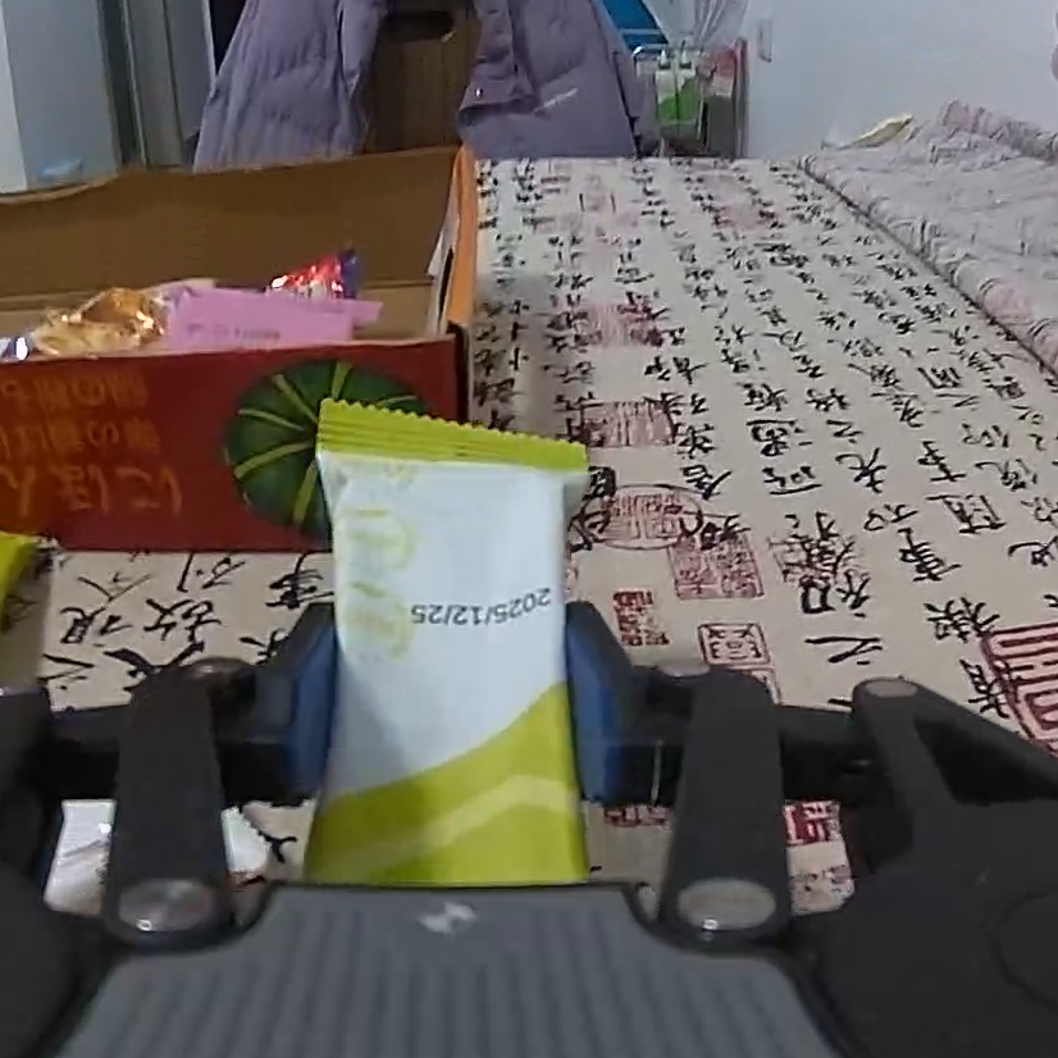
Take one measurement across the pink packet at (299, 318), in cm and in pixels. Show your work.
Real size ~ 7.0 cm
Endpoints: (169, 318), (377, 318)
Size in pixels = 377 - 169 = 208 px
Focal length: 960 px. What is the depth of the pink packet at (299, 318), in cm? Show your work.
Distance = focal length * real size / size in pixels = 960 * 7.0 / 208 = 32.3 cm
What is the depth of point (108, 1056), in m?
0.041
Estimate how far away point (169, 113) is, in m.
4.131
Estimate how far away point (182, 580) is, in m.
0.279
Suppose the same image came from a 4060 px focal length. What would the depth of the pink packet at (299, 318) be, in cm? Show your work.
Distance = focal length * real size / size in pixels = 4060 * 7.0 / 208 = 136.6 cm
